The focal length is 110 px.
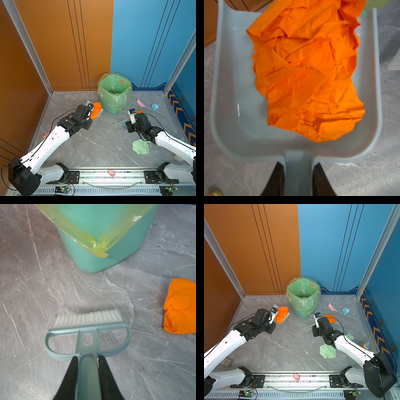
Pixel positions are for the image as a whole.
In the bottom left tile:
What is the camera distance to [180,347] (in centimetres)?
20.6

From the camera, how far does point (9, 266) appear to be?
0.951 ft

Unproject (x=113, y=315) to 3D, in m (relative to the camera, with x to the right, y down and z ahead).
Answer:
(0.022, 0.019, 0.170)

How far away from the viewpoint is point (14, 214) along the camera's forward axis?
37.2 cm

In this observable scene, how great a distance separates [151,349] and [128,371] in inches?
2.12

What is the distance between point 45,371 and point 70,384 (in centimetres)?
18.1

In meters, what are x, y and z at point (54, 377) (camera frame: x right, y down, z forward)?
(-0.079, 0.127, 0.196)

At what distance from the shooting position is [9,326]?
0.756 feet

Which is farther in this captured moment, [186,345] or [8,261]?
[8,261]

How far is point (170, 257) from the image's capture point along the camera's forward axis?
271mm

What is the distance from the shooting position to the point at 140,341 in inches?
8.33

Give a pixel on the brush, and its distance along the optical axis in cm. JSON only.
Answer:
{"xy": [88, 326], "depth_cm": 14.7}

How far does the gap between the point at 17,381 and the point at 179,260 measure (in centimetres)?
41.1

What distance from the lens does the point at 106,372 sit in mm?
69

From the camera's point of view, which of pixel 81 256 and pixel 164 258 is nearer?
pixel 81 256

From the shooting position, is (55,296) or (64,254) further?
(64,254)

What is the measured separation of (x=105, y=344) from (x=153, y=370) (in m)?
0.085

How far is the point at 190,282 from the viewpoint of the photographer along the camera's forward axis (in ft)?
0.706
